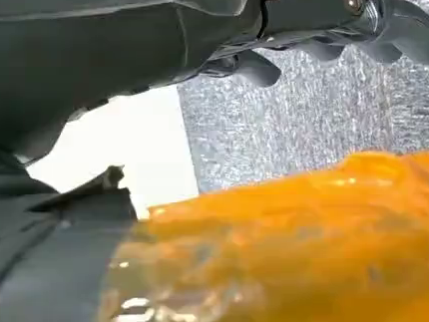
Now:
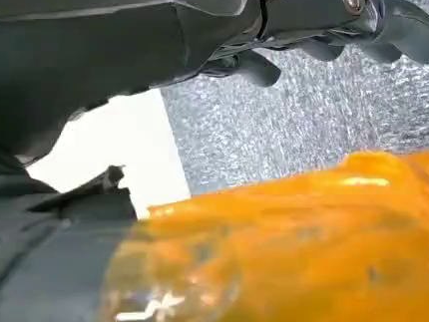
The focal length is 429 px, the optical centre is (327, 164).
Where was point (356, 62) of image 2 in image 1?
hidden
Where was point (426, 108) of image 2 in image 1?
out of view
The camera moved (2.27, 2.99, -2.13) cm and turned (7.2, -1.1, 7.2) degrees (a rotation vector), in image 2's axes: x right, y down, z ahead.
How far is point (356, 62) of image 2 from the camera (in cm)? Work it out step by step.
Same point in image 1: hidden, so can't triangulate
Estimated depth ≈ 72.3 cm
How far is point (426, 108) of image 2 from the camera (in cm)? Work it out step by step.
Same point in image 1: out of view, so can't triangulate
Estimated depth ≈ 65.4 cm
